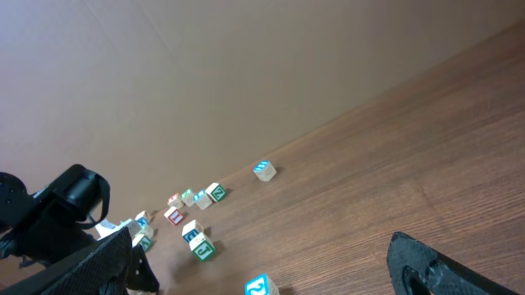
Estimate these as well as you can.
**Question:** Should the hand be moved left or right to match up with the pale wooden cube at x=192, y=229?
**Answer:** left

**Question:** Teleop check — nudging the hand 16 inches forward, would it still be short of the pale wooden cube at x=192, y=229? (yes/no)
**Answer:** No

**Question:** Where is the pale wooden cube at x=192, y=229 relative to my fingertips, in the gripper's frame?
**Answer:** 5.0 inches to the left, 10.8 inches down, 12.3 inches forward

